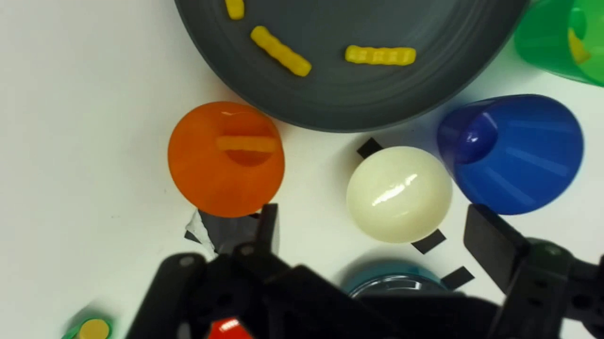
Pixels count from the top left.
1. Say the depth of the spot at pixel 465,168. A rough figure will do. Write numbers in words.
two hundred ninety-nine millimetres
2. What's the depth to the spot at pixel 471,305? A rough figure will do. Write numbers in words.
ninety-two millimetres
3. Determine whether the spot at pixel 333,270 or the spot at pixel 240,195 is closer to the camera.
the spot at pixel 240,195
4. Range to the spot at pixel 312,16? A rough figure will do. Write numbers in words.
two hundred sixty-nine millimetres
